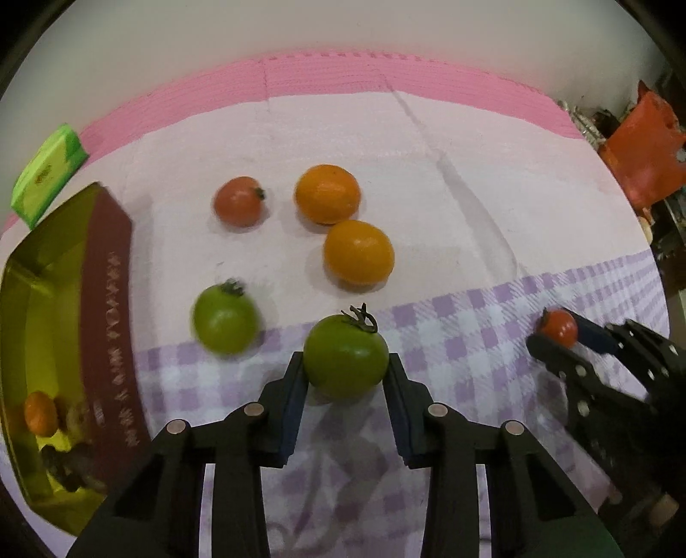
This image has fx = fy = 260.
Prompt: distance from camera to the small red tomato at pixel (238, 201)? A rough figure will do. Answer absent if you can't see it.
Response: 14 centimetres.

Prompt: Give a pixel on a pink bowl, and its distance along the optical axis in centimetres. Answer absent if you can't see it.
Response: absent

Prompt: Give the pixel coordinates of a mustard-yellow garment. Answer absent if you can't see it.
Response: absent

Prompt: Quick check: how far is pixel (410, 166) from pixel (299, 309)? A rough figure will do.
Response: 15 centimetres.

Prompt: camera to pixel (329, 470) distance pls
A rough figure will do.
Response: 11 centimetres.

